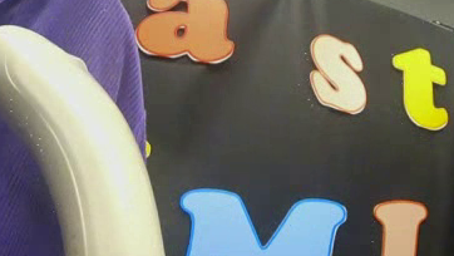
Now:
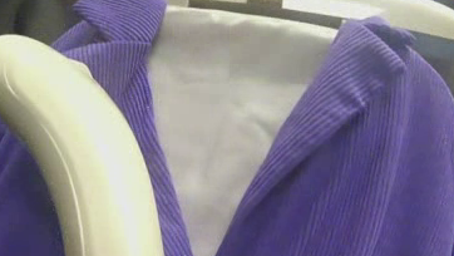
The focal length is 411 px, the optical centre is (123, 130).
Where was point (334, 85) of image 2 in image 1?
out of view
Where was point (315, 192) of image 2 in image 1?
out of view
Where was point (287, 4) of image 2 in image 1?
out of view
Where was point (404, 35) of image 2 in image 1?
out of view
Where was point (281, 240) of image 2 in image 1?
out of view
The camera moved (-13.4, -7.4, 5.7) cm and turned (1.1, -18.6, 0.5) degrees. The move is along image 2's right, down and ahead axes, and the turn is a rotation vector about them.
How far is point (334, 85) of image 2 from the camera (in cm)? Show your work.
Same point in image 1: out of view, so can't triangulate
Depth ≈ 21.2 cm
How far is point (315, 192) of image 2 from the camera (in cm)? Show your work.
Same point in image 1: out of view, so can't triangulate
Depth ≈ 20.9 cm
